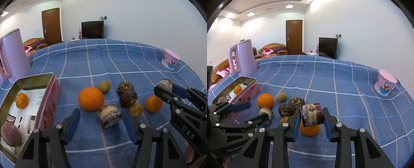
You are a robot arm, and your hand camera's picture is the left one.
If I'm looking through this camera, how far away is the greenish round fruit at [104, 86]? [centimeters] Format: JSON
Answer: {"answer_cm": 17.9}
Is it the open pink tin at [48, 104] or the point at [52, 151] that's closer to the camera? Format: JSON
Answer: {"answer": "point at [52, 151]"}
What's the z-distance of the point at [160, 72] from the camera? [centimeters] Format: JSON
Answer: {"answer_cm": 27.7}
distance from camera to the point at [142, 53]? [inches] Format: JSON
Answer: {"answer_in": 14.3}
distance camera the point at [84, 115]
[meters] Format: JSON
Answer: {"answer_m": 0.141}
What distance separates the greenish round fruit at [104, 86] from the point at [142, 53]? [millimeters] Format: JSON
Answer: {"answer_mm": 311}
